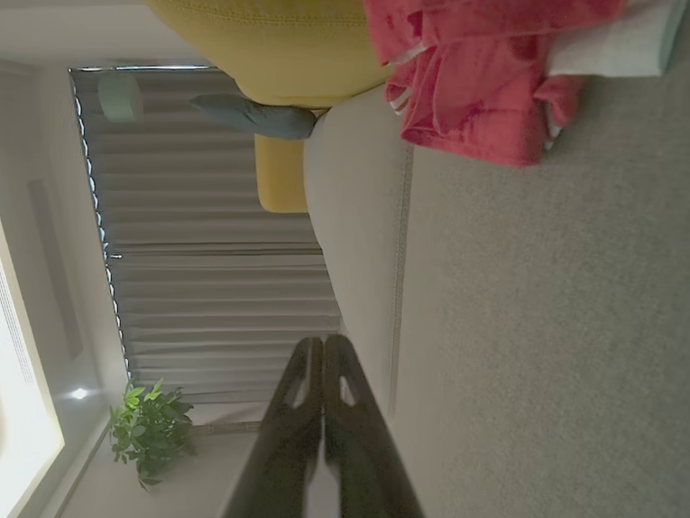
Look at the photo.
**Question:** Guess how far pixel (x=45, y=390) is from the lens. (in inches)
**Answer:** 116 in

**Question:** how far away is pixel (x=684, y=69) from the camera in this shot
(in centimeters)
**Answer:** 13 cm

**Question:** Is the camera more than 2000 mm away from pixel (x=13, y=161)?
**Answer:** Yes

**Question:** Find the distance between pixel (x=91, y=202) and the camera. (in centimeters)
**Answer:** 360 cm

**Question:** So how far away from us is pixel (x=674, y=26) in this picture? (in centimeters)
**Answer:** 13 cm

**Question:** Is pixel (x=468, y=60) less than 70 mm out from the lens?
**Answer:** No

